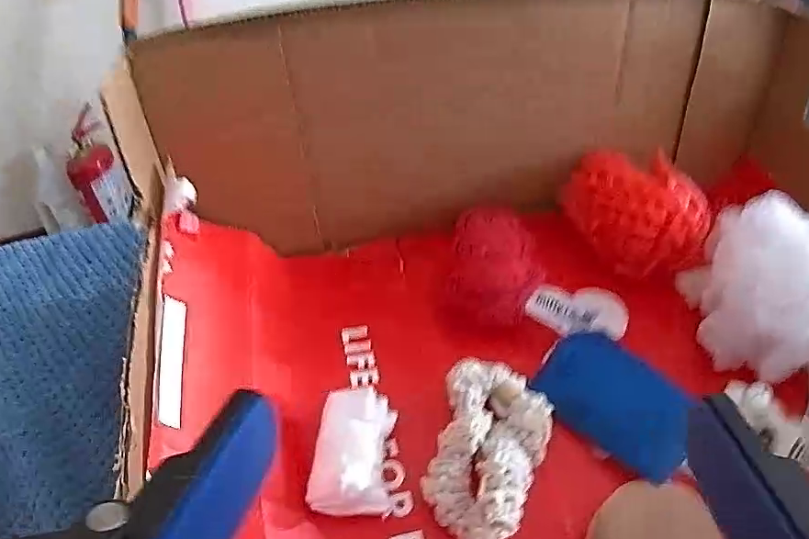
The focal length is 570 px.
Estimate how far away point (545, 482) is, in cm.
21.2
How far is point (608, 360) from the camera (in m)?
0.24
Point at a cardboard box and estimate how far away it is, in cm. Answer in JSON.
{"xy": [465, 118], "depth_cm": 27.0}
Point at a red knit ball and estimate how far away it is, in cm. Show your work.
Pixel: (492, 270)
Opposite edges: (449, 263), (545, 271)
Size in pixels = sqrt((545 - 449)^2 + (271 - 263)^2) = 96 px
Real size: about 4.5 cm
Depth = focal length * real size / size in pixels = 570 * 4.5 / 96 = 26.7 cm
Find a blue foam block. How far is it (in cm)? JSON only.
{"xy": [616, 408], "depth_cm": 22.2}
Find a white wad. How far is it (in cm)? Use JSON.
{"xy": [350, 458], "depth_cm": 19.7}
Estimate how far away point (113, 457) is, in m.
0.20
